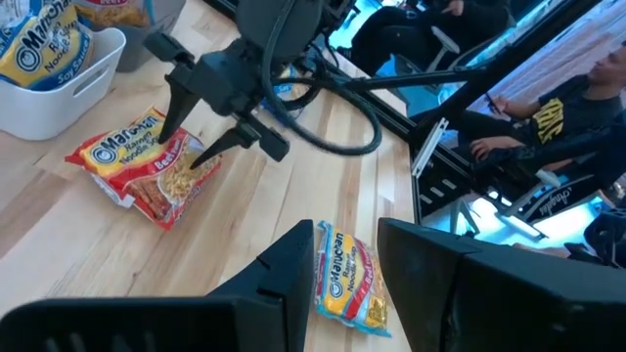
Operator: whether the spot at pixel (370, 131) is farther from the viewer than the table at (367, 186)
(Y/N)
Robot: Y
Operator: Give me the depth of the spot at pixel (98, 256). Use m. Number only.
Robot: 0.297
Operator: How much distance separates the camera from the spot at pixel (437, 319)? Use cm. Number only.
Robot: 6.5
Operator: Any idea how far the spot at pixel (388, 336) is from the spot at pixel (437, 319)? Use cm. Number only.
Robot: 39.6
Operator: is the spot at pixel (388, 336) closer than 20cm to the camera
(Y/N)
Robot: N
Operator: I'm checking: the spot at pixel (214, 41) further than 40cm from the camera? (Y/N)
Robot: Y
